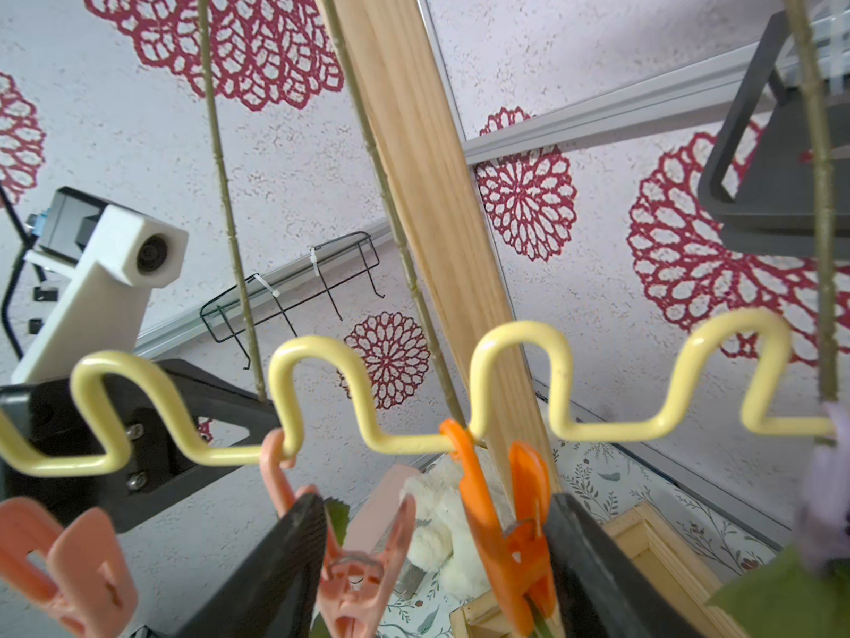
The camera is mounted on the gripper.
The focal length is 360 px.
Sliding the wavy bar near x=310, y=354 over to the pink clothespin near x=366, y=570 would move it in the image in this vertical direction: down.
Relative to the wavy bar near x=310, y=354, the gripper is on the right.
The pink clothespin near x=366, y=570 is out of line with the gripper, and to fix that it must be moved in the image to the right.
